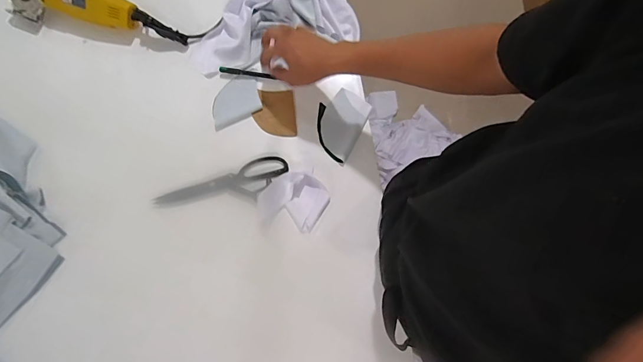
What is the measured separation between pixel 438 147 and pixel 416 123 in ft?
0.451

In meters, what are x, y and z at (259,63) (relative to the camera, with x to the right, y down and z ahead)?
(-0.114, -0.214, 0.655)

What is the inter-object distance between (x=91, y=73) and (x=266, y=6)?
1.151 feet

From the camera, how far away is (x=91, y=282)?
1.846 feet

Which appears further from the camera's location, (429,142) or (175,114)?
(429,142)

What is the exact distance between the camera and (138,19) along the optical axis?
0.658m

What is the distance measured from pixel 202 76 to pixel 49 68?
30.1 cm

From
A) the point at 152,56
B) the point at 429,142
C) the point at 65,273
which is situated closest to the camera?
the point at 65,273

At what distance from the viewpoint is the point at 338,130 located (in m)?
0.627

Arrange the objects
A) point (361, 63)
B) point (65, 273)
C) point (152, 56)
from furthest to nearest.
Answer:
point (152, 56), point (65, 273), point (361, 63)

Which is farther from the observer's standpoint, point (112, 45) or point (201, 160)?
point (112, 45)

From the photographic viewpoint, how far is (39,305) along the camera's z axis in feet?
1.819

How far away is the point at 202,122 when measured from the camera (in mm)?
639

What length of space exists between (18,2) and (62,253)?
19.00 inches

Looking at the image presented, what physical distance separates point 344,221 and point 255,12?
1.353 ft

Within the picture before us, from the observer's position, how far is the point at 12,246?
1.844ft

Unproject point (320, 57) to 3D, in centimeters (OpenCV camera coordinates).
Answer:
(-0.1, -18.0, 52.3)

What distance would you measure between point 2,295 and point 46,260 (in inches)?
2.80

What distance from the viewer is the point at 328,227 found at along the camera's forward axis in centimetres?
58.5

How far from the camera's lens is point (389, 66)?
486mm

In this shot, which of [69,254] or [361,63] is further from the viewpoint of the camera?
[69,254]

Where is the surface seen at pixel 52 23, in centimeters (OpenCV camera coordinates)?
(-51.5, -30.1, 68.6)

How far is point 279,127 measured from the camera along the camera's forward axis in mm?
625
